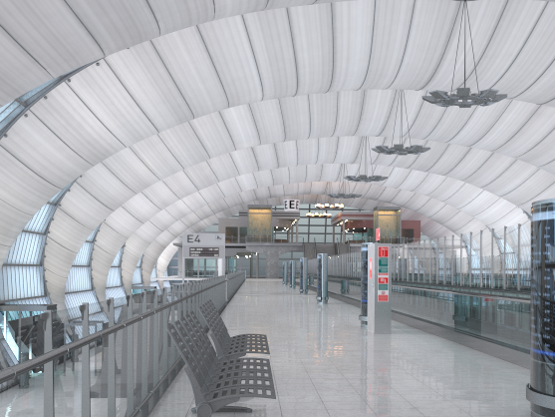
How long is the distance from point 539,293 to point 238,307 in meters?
22.5

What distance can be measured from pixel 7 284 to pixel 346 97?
2581cm

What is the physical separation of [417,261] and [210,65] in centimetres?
2110

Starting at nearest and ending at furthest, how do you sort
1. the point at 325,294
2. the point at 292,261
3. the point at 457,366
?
the point at 457,366 → the point at 325,294 → the point at 292,261

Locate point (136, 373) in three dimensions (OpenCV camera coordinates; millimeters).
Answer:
(-1240, 1454, 7832)

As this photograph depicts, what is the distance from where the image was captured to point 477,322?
14277 millimetres

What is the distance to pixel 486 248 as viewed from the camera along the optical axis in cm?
1952

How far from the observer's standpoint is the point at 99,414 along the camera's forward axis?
596 cm

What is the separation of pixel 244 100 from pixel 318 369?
4004cm

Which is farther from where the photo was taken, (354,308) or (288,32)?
(288,32)

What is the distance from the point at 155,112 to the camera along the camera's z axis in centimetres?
4738

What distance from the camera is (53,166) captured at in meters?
47.1

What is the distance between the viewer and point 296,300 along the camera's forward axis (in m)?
36.1

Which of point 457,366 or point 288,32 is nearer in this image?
point 457,366

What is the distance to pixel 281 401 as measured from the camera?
850cm

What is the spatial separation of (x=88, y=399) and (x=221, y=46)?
39.9 m

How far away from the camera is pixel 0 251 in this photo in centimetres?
4869

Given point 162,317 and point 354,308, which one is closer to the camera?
point 162,317

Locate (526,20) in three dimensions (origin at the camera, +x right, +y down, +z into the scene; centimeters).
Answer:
(1238, -933, 4364)

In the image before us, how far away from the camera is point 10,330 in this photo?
12.5ft

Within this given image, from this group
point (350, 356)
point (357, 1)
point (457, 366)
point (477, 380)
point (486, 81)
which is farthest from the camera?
point (486, 81)

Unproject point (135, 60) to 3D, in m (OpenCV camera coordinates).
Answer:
(-6.76, -7.04, 43.48)

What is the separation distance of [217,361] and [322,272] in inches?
978
